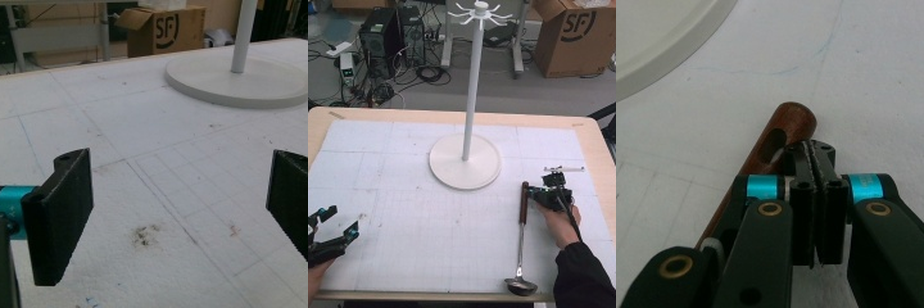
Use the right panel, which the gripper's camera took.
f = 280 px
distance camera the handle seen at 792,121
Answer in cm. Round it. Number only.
9
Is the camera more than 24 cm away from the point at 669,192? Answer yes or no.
No.
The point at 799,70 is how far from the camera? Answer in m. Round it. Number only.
0.13
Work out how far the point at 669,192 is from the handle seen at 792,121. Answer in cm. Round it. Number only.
7
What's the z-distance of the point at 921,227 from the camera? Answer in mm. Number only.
68
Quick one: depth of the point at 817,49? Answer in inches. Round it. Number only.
5
